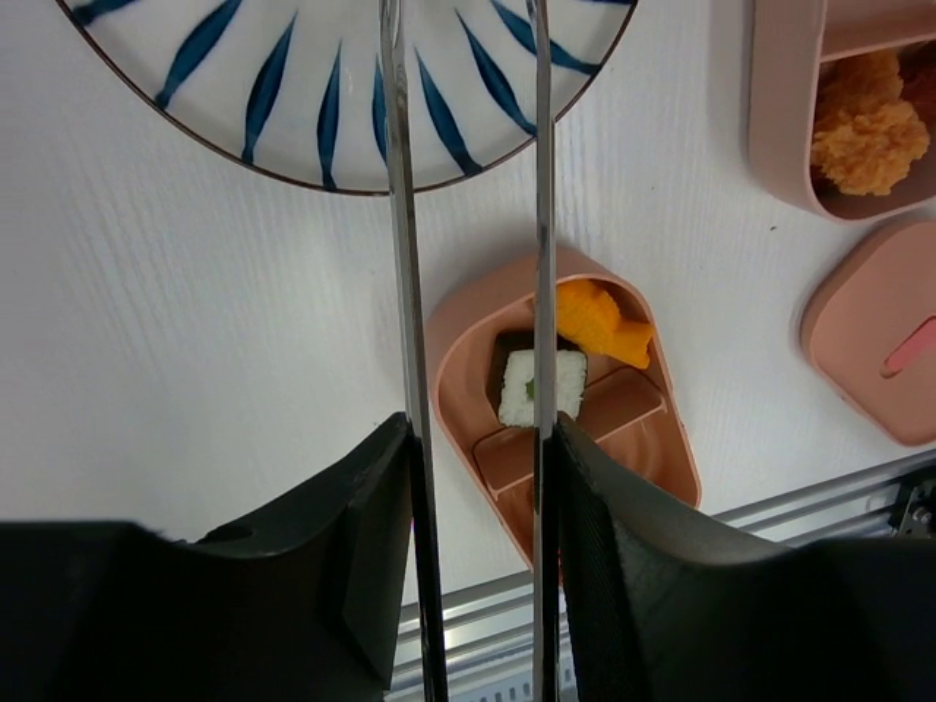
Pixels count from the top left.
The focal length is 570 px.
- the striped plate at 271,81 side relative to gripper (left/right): left
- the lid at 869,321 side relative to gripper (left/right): right
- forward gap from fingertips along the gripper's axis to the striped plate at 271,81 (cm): 11.6
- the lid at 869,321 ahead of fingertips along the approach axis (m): 0.147
